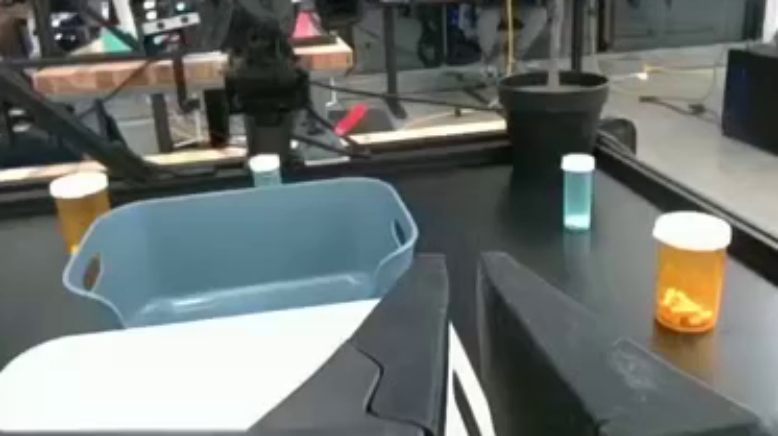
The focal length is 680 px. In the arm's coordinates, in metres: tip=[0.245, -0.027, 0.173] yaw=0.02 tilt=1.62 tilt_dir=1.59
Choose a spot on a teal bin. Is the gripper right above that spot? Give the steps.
Teal bin: pixel (284, 247)
Going straight down, the gripper lands: below the image
Offset right in the image ≈ -0.108 m
Offset up in the image ≈ 0.359 m
Image right, in the arm's axes = (cos(yaw), sin(yaw)) = (cos(0.02), sin(0.02)) = (1.000, 0.020)
Image up, in the arm's axes = (-sin(yaw), cos(yaw)) = (-0.020, 1.000)
Move = offset right · image right + offset up · image up = -0.108 · (1.000, 0.020) + 0.359 · (-0.020, 1.000) = (-0.115, 0.357) m
Target = tip + move = (0.245, -0.027) + (-0.115, 0.357) = (0.130, 0.330) m
Distance to move = √((-0.115)² + 0.357²) = 0.375 m
Lined up (within 0.02 m)? 0.375 ≥ 0.02, so no
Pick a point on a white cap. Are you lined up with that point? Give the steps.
White cap: pixel (689, 230)
Going straight down, the gripper lands: below the image
Offset right in the image ≈ 0.161 m
Offset up in the image ≈ 0.296 m
Image right, in the arm's axes = (cos(yaw), sin(yaw)) = (cos(0.02), sin(0.02)) = (1.000, 0.020)
Image up, in the arm's axes = (-sin(yaw), cos(yaw)) = (-0.020, 1.000)
Move = offset right · image right + offset up · image up = 0.161 · (1.000, 0.020) + 0.296 · (-0.020, 1.000) = (0.155, 0.299) m
Target = tip + move = (0.245, -0.027) + (0.155, 0.299) = (0.400, 0.272) m
Distance to move = √(0.155² + 0.299²) = 0.337 m
Lined up (within 0.02 m)? 0.337 ≥ 0.02, so no
